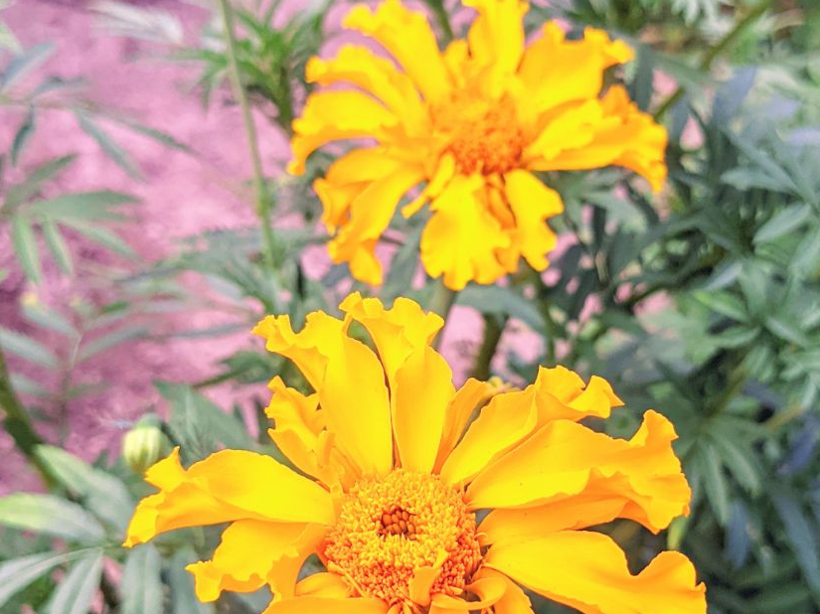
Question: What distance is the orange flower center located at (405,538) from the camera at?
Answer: Around 17.3 centimetres

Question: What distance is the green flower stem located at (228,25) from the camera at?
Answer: Around 23.7 centimetres

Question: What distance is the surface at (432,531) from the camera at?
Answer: Around 17.3 centimetres

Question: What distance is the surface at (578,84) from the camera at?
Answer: Around 23.1 centimetres

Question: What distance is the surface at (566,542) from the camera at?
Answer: Around 17.4 centimetres

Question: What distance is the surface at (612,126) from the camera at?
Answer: Around 22.7 centimetres

